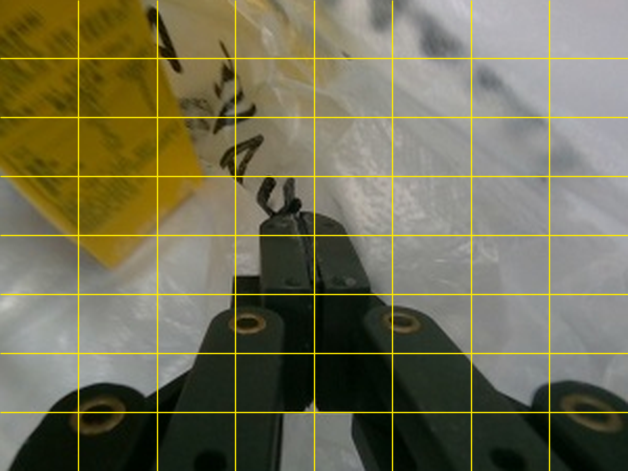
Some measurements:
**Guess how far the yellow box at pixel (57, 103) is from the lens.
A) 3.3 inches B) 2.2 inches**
A)

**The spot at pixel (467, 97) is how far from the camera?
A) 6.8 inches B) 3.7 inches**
A)

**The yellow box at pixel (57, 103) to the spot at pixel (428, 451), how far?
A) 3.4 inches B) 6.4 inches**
A)

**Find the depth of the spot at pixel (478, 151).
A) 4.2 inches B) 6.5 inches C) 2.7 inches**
B)

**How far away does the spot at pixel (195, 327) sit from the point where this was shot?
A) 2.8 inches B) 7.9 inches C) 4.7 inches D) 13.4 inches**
C)

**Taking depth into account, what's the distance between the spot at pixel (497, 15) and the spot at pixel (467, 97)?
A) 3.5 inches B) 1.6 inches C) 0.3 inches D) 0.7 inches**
B)

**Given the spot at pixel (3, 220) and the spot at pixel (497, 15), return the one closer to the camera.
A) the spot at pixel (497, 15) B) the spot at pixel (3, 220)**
B)

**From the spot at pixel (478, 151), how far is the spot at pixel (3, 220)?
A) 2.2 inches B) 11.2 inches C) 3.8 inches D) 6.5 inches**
D)

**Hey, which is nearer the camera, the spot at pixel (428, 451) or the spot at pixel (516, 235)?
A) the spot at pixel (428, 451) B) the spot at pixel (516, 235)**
A)

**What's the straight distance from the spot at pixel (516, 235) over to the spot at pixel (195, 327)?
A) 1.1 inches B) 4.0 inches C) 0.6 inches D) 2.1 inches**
B)

